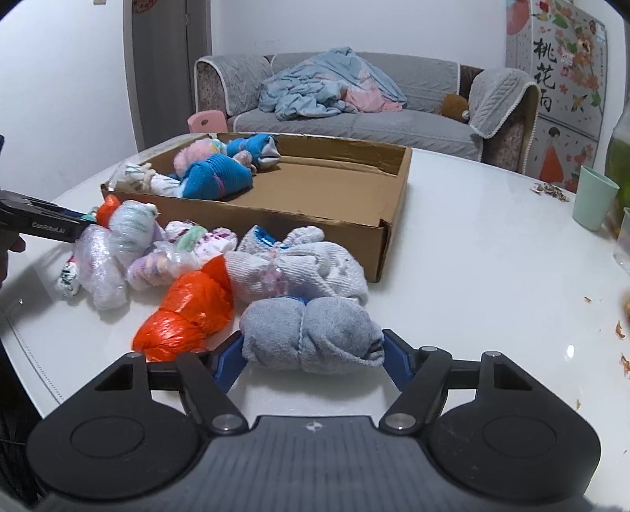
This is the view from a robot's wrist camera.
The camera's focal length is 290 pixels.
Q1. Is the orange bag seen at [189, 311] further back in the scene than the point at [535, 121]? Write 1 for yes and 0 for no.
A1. 0

